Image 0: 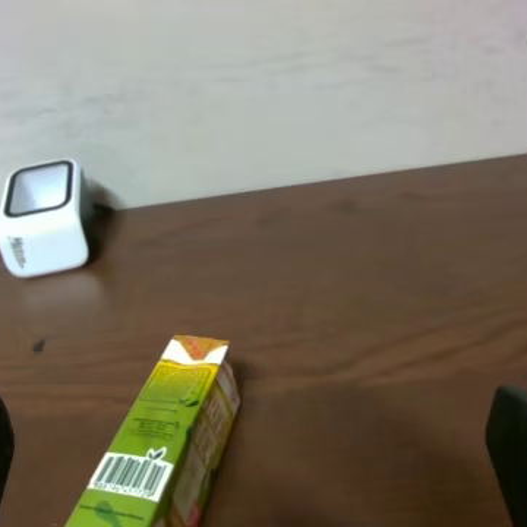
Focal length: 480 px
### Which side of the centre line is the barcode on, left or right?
left

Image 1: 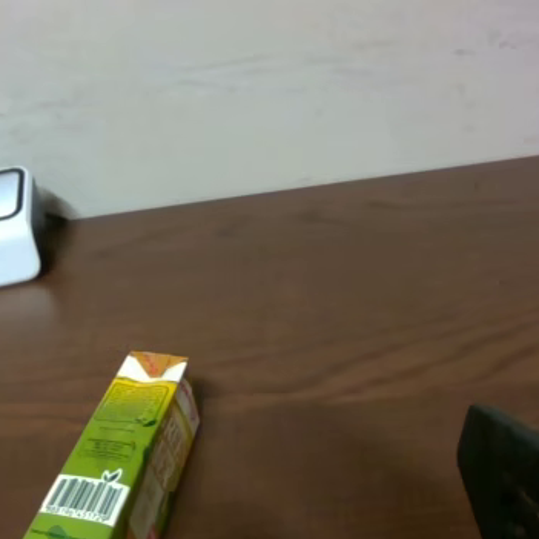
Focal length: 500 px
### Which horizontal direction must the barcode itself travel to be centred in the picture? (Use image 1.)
right

